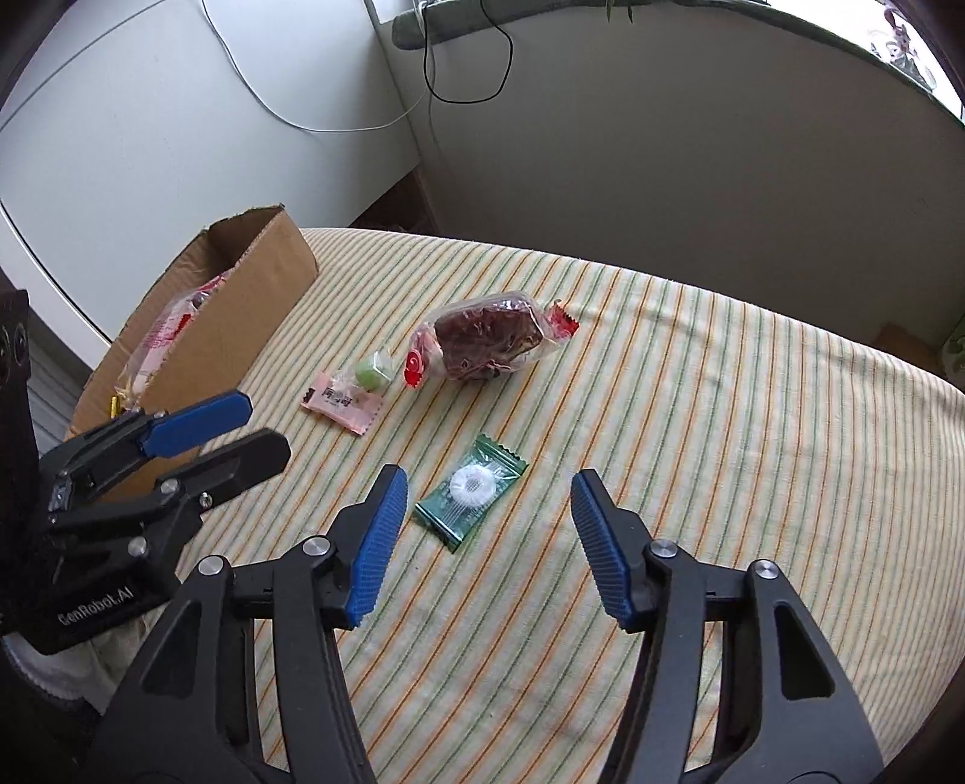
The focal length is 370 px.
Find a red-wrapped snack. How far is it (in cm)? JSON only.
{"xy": [490, 336], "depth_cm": 15.4}
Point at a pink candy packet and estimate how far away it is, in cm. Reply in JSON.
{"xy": [343, 401], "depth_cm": 18.4}
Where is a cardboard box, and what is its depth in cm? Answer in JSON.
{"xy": [216, 350], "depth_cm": 18.9}
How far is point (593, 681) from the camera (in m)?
0.10
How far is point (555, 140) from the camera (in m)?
0.49
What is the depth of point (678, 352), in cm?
16.1
